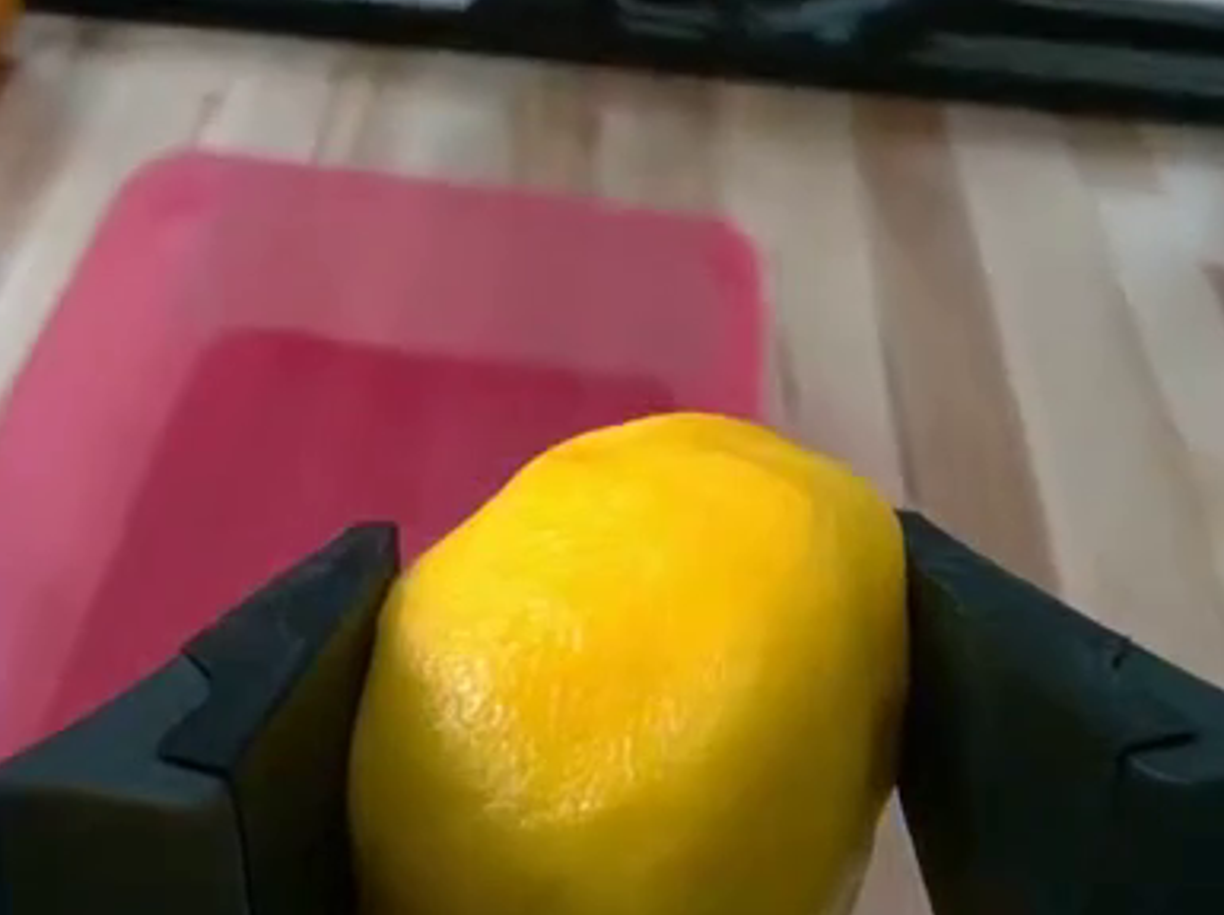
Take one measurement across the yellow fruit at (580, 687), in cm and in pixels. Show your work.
Real span: about 4.5 cm
Edges: (367, 687), (904, 687)
Span in pixels = 904 - 367 = 537 px
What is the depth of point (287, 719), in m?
0.070
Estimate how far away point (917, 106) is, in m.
0.459
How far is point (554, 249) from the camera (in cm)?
31.4
